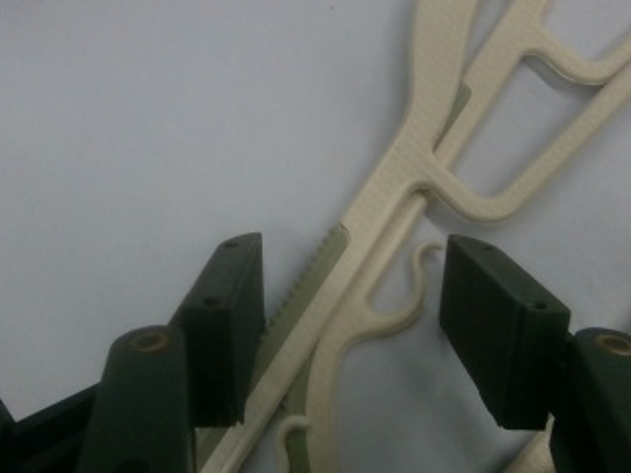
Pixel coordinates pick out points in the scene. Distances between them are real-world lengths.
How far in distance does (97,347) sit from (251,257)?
0.06 meters

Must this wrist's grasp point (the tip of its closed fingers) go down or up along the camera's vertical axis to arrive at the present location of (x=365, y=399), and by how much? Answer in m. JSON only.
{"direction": "down", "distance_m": 0.034}

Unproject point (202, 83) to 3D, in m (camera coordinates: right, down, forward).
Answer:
(-0.033, -0.045, 0.125)

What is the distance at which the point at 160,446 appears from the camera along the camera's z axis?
1.85 inches

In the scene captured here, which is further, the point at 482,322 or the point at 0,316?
the point at 0,316

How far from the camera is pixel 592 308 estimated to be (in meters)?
0.11

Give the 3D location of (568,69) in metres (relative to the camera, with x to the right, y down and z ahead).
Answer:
(0.072, -0.047, 0.121)

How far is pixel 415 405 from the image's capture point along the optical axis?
105 millimetres

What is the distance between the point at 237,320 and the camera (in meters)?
0.07

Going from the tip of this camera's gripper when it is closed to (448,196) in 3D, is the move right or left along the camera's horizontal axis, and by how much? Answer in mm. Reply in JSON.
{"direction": "right", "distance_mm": 26}

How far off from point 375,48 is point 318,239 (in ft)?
0.20

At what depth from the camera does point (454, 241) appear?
0.09 m

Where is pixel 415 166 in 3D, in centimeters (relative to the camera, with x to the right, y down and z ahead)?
(2.6, -1.8, 11.1)

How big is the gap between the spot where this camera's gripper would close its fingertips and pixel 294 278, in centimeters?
1.5

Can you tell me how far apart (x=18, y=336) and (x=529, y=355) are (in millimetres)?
119

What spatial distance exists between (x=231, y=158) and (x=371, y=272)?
0.164 feet

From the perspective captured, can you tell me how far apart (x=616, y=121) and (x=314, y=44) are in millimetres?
89

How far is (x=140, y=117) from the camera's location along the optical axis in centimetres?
12.3

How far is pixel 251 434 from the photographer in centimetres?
9.7

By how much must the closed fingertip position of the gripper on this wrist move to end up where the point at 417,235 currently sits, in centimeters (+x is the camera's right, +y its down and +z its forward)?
(1.8, -0.7, 0.1)

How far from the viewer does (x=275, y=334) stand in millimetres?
102

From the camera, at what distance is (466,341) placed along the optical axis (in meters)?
0.08

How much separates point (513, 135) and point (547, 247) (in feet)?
0.11

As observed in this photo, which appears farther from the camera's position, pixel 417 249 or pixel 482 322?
pixel 417 249
